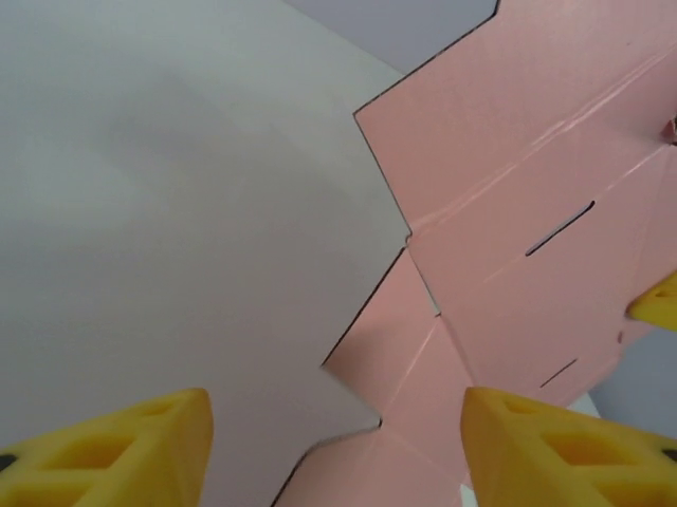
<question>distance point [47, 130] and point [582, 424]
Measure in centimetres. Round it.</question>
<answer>29 centimetres</answer>
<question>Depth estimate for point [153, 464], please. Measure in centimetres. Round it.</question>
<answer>7 centimetres</answer>
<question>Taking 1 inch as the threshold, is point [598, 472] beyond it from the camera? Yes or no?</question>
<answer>yes</answer>
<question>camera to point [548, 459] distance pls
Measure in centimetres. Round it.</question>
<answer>6 centimetres</answer>
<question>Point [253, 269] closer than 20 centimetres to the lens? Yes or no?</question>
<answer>no</answer>
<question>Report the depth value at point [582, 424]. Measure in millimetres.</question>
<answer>72 millimetres</answer>
